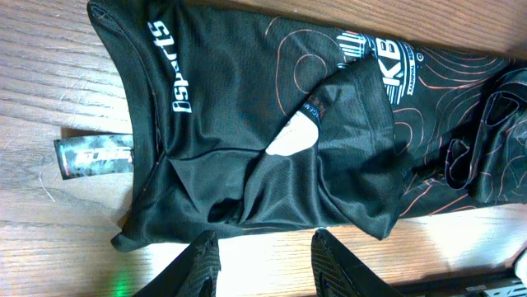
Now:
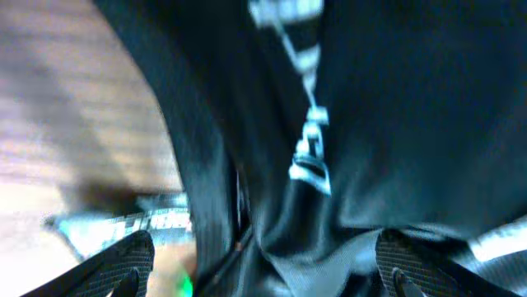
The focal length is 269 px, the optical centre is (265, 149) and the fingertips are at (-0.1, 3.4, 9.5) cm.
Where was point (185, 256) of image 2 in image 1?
[123, 190]
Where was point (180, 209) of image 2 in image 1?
[125, 148]
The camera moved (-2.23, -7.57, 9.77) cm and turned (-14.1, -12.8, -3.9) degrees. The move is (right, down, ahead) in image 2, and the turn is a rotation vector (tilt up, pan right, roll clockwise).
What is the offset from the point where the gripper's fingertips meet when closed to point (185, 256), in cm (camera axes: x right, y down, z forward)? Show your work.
Same point in image 1: (123, 190)
Lens distortion: small
Without the rotation = (123, 190) rotated by (14.1, 12.8, 3.9) degrees = (193, 116)
Shift in y = 116 - 256 = -140 px
Pixels from centre = 116 - 149 = -33 px
Depth = (focal length · move down - pixels from centre · move ahead) / shift = (269 · (-7.57) - (-33) · 9.77) / (-140) = (-2036.33 - (-322.41)) / (-140) = -1713.92 / (-140) = 12.2 cm
Right of the camera = (x - centre x) · depth / focal length = (185 - 265) · 12.2 / 269 = -3.6 cm
Down from the camera = (y - centre y) · depth / focal length = (256 - 149) · 12.2 / 269 = 4.9 cm
Offset = (right, down, depth) - fingertips = (-3.6, 4.9, 12.2) - (-0.1, 3.4, 9.5) = (-3.5, 1.5, 2.7) cm
If I closed now, would that point be between the fingertips? no
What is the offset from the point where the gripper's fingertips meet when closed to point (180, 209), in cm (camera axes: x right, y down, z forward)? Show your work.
Same point in image 1: (125, 148)
Lens distortion: small
Without the rotation = (125, 148) rotated by (14.1, 12.8, 3.9) degrees = (194, 76)
Shift in y = 76 - 209 = -133 px
Pixels from centre = 76 - 149 = -73 px
Depth = (focal length · move down - pixels from centre · move ahead) / shift = (269 · (-7.57) - (-73) · 9.77) / (-133) = (-2036.33 - (-713.21)) / (-133) = -1323.12 / (-133) = 9.9 cm
Right of the camera = (x - centre x) · depth / focal length = (180 - 265) · 9.9 / 269 = -3.1 cm
Down from the camera = (y - centre y) · depth / focal length = (209 - 149) · 9.9 / 269 = 2.2 cm
Offset = (right, down, depth) - fingertips = (-3.1, 2.2, 9.9) - (-0.1, 3.4, 9.5) = (-3.0, -1.2, 0.4) cm
If I closed now, would that point be between the fingertips? maybe
